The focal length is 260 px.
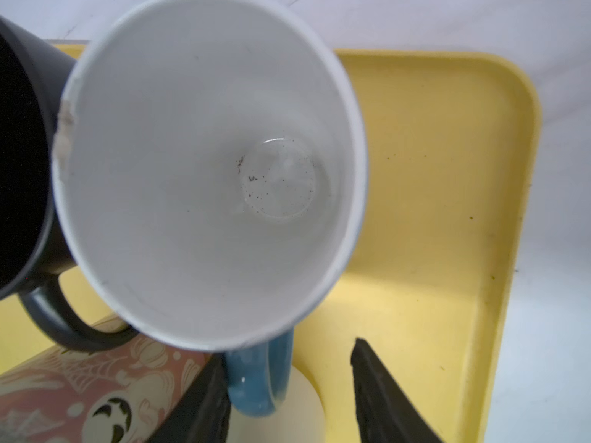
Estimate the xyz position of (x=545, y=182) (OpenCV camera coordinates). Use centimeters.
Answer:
(13.6, -2.0, 14.0)

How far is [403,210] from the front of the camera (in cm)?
15.1

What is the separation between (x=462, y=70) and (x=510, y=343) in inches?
5.80

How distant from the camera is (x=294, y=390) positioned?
153mm

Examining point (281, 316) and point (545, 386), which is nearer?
point (281, 316)

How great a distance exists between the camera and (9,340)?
217mm

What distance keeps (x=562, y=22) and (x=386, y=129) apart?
0.322 ft

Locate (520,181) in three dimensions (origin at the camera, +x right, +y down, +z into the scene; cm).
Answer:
(11.5, -2.0, 13.3)

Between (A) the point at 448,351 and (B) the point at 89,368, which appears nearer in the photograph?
(B) the point at 89,368

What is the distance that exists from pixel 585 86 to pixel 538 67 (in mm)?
24

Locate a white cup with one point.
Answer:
[207,170]

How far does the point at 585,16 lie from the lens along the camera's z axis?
0.418 ft

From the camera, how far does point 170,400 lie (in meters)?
0.142

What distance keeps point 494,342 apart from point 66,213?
19.6cm

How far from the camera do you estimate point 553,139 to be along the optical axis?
137mm

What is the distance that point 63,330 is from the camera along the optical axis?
0.314 ft

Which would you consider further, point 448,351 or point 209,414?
point 448,351

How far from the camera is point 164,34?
64 mm
